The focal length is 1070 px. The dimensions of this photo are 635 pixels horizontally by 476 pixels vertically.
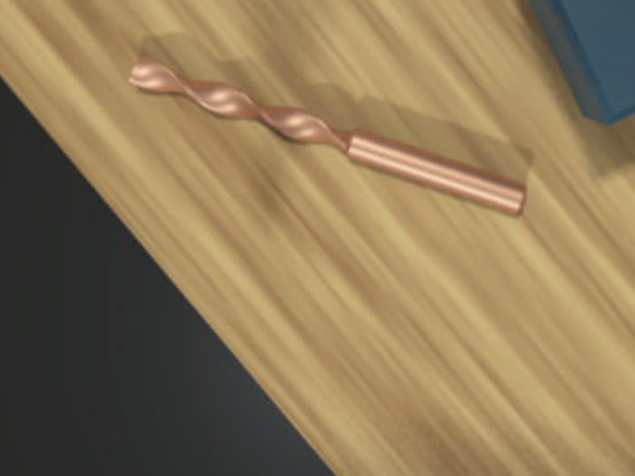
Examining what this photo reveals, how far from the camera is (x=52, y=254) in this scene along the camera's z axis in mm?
1185

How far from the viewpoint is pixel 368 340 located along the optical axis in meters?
0.202

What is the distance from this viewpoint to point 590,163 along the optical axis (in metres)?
0.192

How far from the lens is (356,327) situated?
0.202m

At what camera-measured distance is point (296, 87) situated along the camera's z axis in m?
0.195

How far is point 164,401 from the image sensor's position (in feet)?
3.936
